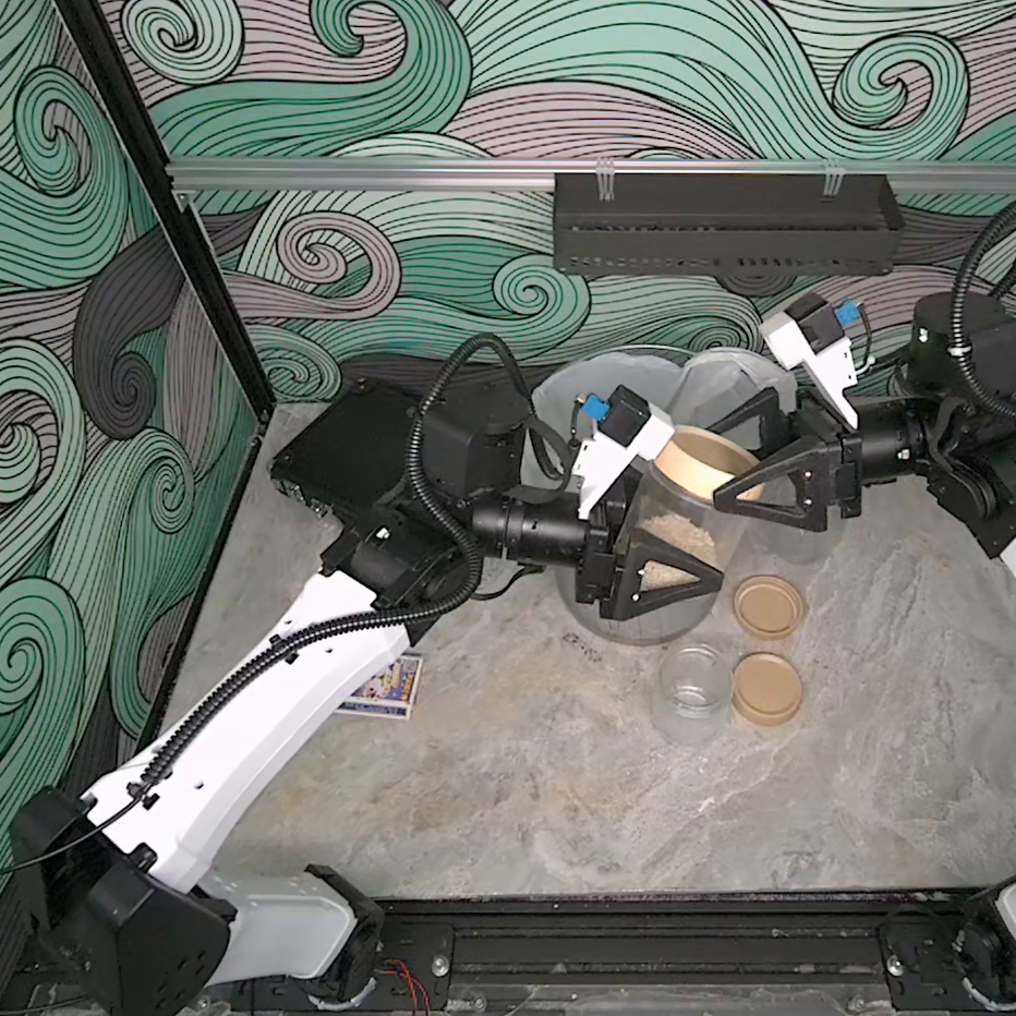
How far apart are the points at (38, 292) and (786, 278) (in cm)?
88.6
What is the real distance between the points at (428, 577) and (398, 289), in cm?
73.1
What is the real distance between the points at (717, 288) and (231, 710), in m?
0.880
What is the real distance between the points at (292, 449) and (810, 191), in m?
0.766
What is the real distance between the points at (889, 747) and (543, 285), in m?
0.746
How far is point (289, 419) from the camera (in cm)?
122.5
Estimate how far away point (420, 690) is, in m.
0.928
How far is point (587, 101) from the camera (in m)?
0.913
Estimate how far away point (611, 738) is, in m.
0.902
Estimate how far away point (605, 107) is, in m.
0.917
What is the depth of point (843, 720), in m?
0.916
